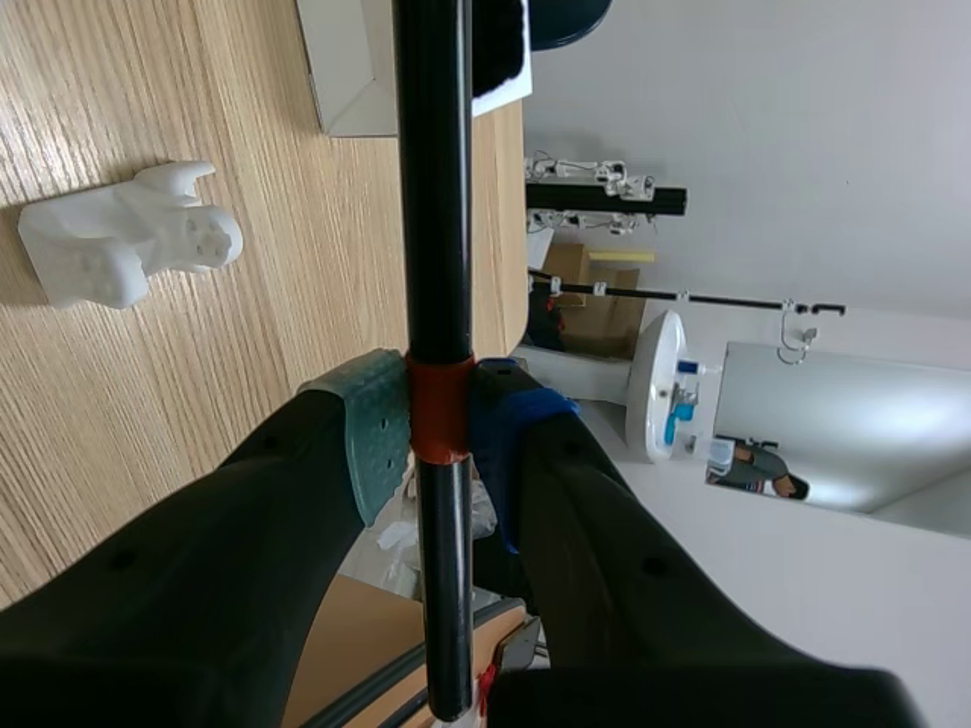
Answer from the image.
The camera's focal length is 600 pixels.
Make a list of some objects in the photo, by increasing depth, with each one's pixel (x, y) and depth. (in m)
white plastic part: [103, 244], 0.195 m
white box: [348, 43], 0.321 m
wall mirror: [886, 440], 2.117 m
cardboard box: [568, 261], 2.377 m
cardboard box: [607, 326], 2.479 m

